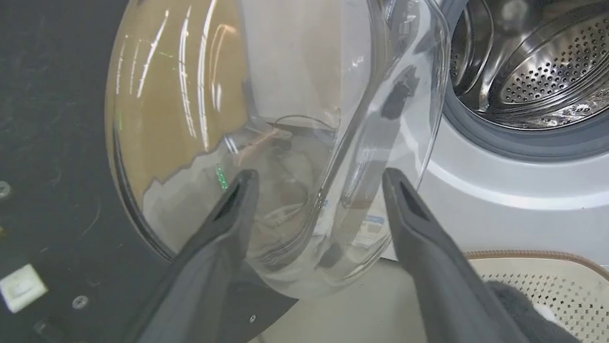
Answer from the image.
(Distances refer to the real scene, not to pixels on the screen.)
### Give me the direct distance from the point at (117, 158) to the point at (93, 291).
Close to 79mm.

### Give me the direct distance from the point at (142, 36) to the point at (22, 22).
Close to 47mm.

### Give me the direct distance from the point at (583, 318) to the point at (116, 269).
Close to 681mm.

### Now determine: the point at (22, 22) or the point at (110, 192), which is farther from the camera?
The point at (110, 192) is more distant.

### camera to the point at (93, 291) distance pls
183mm from the camera.

### Estimate the distance from the camera to the point at (142, 36).
I'd say 159mm.

### The point at (117, 158) and the point at (583, 318): which of them is farther from the lens?
Probably the point at (583, 318).

